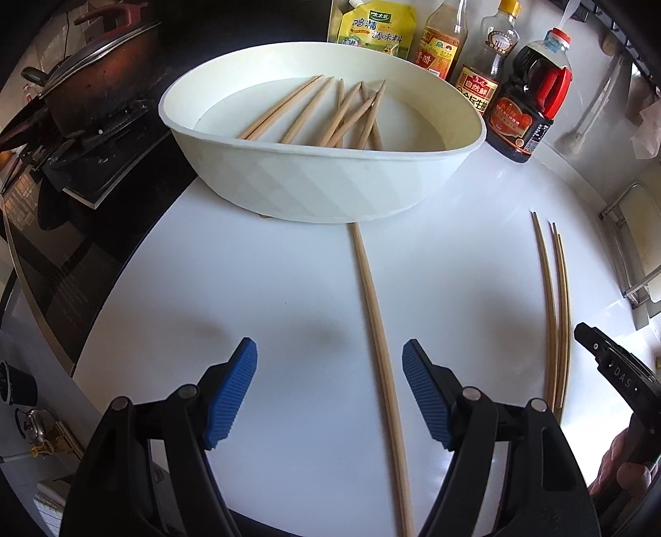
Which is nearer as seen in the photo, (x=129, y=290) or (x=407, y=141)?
(x=129, y=290)

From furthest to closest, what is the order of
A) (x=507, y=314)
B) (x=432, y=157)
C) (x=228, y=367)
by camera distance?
(x=507, y=314)
(x=432, y=157)
(x=228, y=367)

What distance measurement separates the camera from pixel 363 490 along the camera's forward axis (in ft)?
0.359

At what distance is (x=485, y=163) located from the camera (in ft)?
0.879

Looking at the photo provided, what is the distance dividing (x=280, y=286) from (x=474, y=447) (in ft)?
0.458

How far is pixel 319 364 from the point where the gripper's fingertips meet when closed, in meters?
0.021

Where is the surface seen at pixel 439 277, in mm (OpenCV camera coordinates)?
(82, 1, 178)

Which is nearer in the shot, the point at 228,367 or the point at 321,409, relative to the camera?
the point at 228,367

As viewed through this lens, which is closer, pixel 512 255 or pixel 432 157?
pixel 432 157

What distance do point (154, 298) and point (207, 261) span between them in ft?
0.158

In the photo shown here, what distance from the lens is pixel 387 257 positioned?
18.0cm

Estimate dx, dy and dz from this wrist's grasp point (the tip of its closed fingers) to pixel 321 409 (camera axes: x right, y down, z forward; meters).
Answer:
(-0.004, 0.041, 0.001)

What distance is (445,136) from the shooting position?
8.77 inches

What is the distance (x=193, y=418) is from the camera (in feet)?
0.201

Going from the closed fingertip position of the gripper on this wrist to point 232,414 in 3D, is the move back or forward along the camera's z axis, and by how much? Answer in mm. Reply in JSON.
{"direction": "back", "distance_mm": 52}

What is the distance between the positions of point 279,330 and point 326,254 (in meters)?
0.062

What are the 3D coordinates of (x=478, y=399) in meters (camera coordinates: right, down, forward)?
(0.049, 0.040, 0.066)

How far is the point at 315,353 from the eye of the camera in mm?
145

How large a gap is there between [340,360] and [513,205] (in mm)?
270

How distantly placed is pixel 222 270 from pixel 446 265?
0.166 m

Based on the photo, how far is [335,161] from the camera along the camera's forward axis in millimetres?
108

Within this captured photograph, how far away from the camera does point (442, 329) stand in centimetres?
16.0

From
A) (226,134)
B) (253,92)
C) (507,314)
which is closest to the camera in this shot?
(507,314)

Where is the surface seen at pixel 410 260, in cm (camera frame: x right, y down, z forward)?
(6.0, -1.2, 18.1)

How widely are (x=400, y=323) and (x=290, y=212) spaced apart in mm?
102

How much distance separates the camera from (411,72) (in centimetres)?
22.5

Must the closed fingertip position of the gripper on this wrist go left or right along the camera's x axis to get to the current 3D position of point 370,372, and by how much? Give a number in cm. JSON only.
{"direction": "right", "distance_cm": 2.5}
